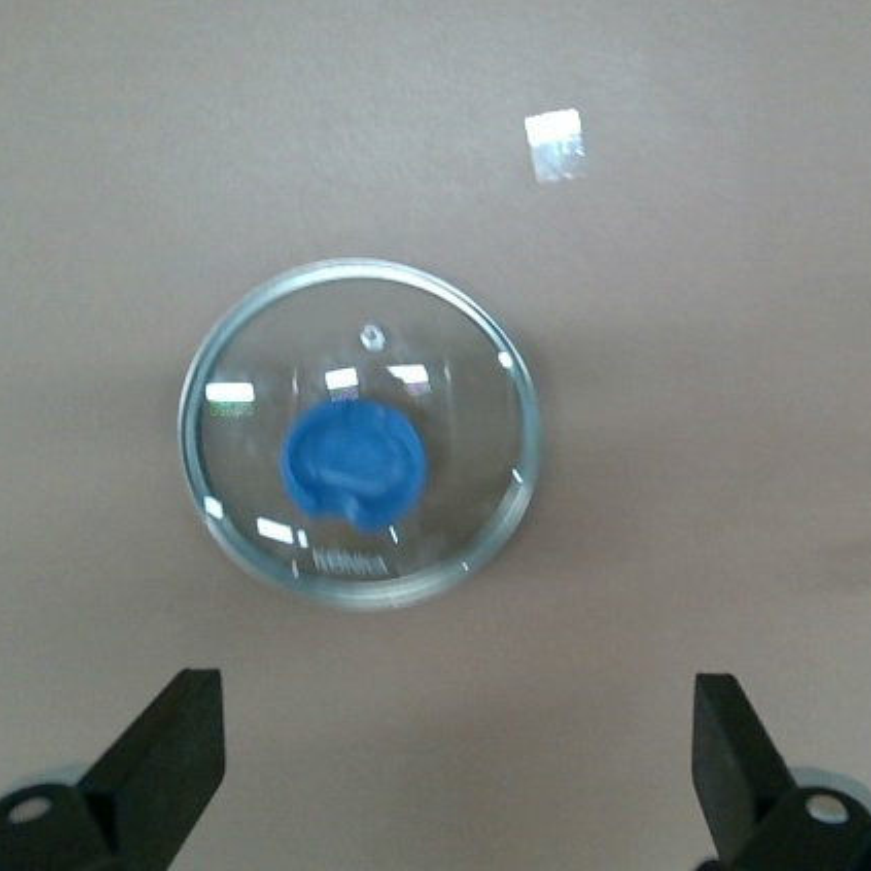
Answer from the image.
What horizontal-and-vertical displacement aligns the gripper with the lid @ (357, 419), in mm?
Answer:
left 58, up 32
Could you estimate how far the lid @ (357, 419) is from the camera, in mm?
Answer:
348
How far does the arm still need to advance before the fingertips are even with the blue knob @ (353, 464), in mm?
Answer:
184
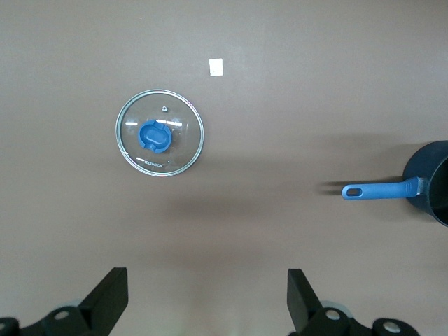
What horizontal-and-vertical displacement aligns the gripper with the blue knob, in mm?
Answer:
left 119, up 101
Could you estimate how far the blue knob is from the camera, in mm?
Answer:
492
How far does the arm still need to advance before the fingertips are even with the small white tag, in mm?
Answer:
367
